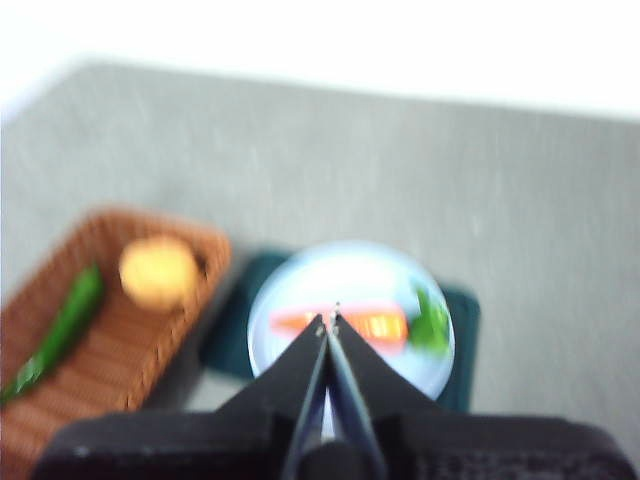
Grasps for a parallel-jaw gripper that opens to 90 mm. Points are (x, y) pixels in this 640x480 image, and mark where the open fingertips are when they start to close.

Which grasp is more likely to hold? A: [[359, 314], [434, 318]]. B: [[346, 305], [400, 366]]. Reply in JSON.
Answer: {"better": "B", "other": "too_narrow"}

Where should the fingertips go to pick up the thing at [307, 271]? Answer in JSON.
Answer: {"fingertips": [[357, 304], [357, 355]]}

